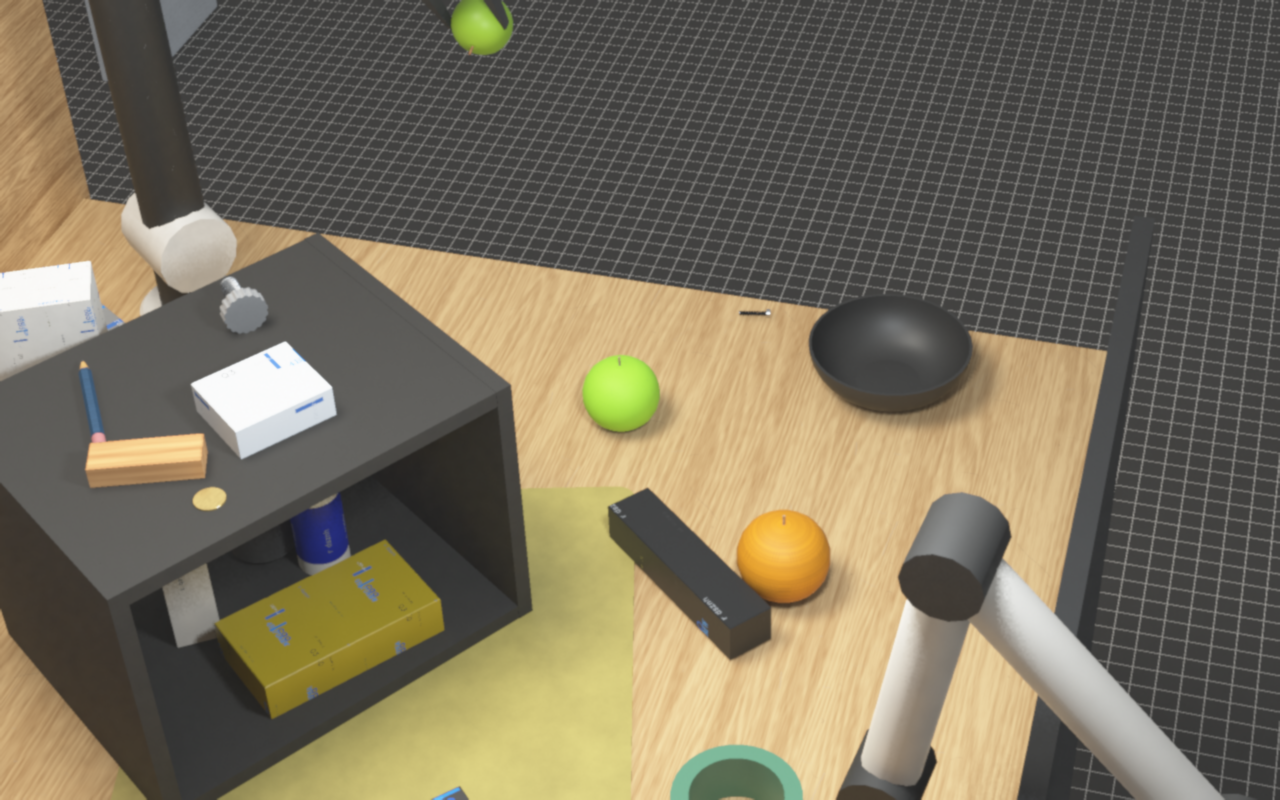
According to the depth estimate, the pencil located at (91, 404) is 1.71 meters from the camera.
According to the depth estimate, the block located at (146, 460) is 1.64 meters from the camera.
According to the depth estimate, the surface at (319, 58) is 4.21 meters from the camera.
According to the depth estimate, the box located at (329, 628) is 1.81 meters from the camera.
